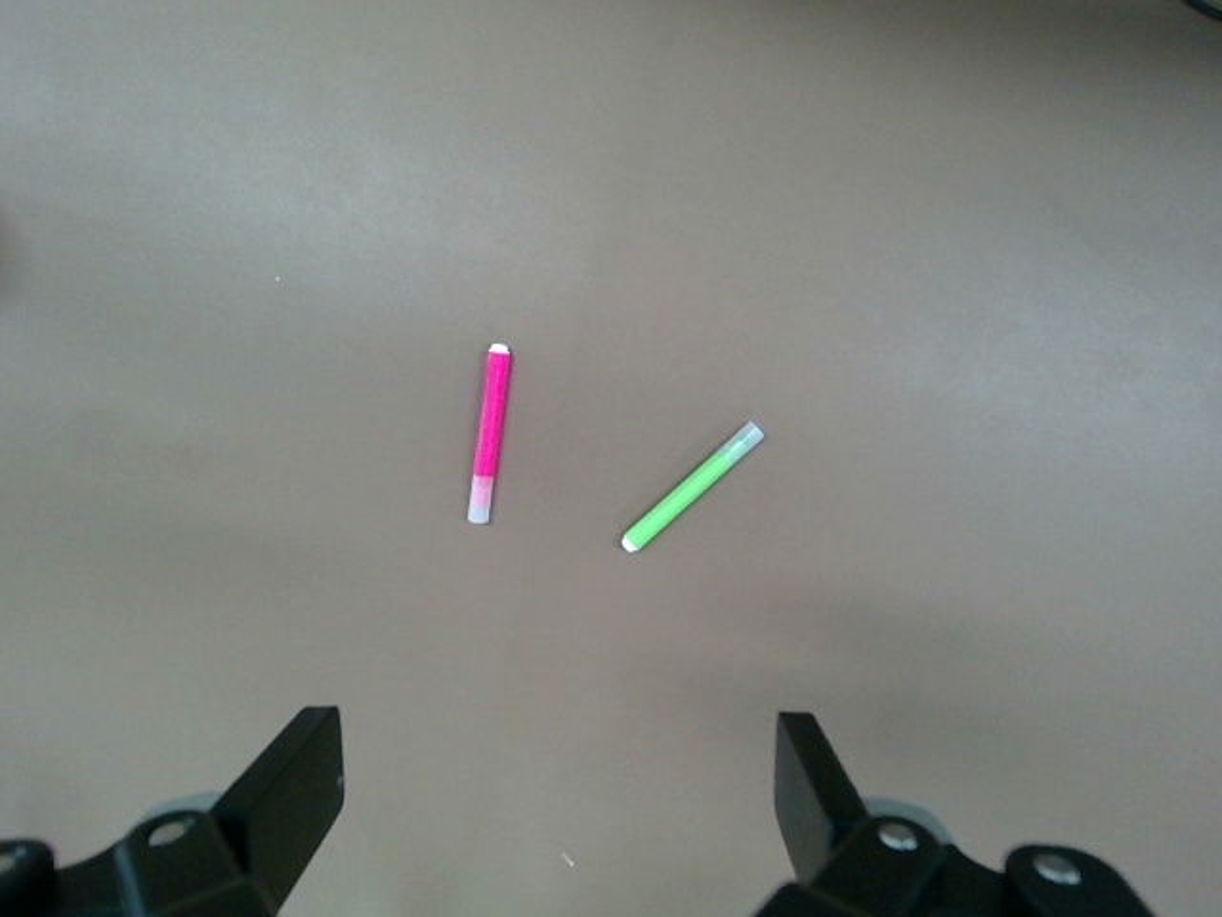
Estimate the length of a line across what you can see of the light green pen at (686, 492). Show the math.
Actual size: about 13.3 cm
Edges: (624, 548), (758, 428)
Size in the image = sqrt((758 - 624)^2 + (548 - 428)^2) = 180 px
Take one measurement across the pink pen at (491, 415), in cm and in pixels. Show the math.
Actual size: about 13.4 cm
Edges: (479, 523), (500, 345)
Size in the image = sqrt((500 - 479)^2 + (523 - 345)^2) = 179 px
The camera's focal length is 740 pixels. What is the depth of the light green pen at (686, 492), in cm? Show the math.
Distance = focal length * actual size / size in the image = 740 * 13.3 / 180 = 54.7 cm
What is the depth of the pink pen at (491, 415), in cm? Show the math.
Distance = focal length * actual size / size in the image = 740 * 13.4 / 179 = 55.4 cm
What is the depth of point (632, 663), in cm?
57.5
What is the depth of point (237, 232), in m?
0.536
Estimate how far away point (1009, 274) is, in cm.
53.4
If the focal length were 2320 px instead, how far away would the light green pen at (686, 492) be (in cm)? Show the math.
Distance = focal length * actual size / size in the image = 2320 * 13.3 / 180 = 171.4 cm
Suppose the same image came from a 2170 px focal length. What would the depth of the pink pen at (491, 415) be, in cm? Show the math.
Distance = focal length * actual size / size in the image = 2170 * 13.4 / 179 = 162.4 cm
